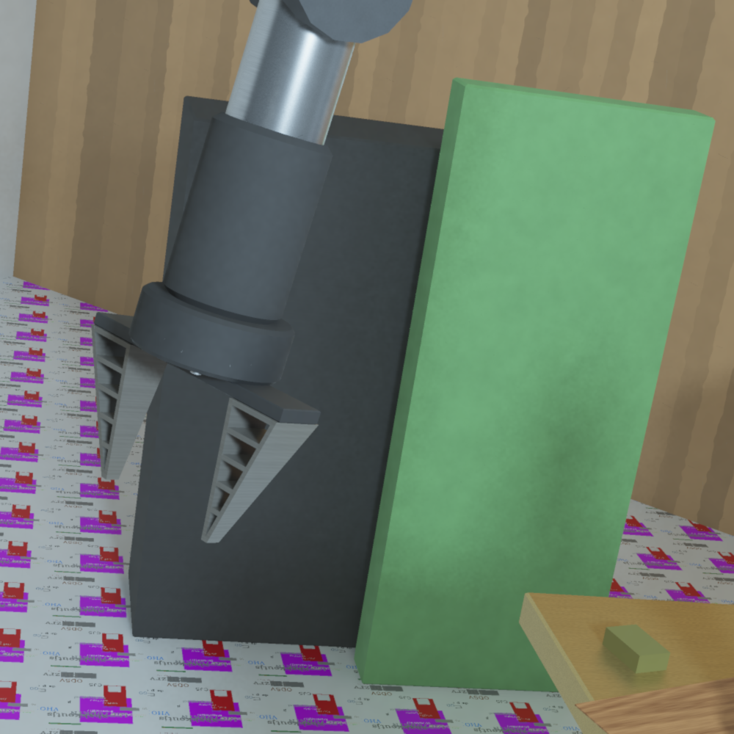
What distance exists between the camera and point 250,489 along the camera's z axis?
60.7 centimetres

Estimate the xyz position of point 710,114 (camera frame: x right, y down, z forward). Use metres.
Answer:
(0.783, -0.576, 3.352)

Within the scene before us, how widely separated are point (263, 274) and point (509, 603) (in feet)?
6.655

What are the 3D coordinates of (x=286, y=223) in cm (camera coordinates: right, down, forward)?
(-3.3, -5.8, 59.9)

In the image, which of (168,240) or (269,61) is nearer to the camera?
(269,61)

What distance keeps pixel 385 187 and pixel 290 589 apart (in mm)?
737

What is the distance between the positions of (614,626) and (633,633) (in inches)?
0.55

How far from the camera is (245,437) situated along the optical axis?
0.596 m

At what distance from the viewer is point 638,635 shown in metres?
1.060

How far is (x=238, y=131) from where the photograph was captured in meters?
0.589

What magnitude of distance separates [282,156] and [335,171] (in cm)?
181.2

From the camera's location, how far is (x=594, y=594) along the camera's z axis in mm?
2583

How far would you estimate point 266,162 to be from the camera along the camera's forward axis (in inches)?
23.17

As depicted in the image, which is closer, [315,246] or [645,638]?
[645,638]

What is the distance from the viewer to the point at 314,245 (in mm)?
2420

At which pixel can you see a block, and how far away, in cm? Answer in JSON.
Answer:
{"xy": [636, 648], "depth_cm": 103.9}

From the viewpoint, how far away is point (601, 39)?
3.464 meters

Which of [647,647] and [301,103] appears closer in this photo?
[301,103]
